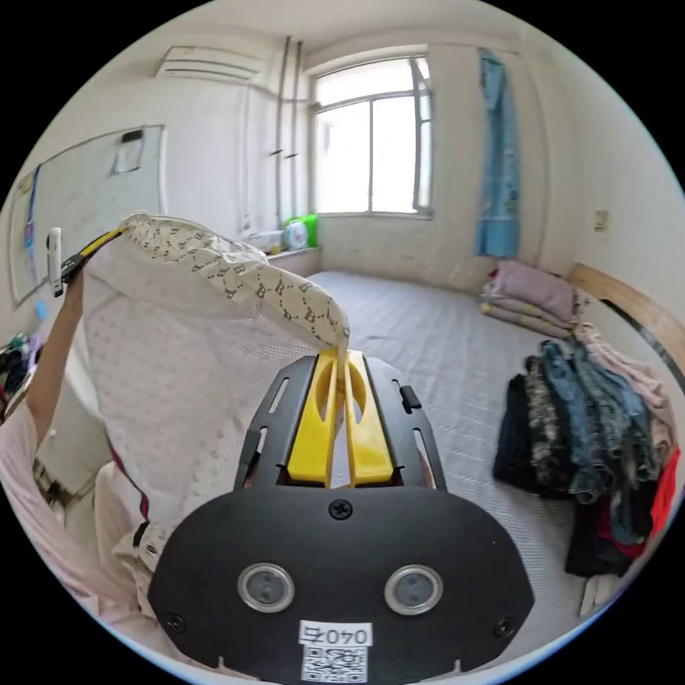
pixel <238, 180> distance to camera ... 131 centimeters
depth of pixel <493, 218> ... 111 centimeters
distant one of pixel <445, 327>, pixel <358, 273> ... pixel <358, 273>
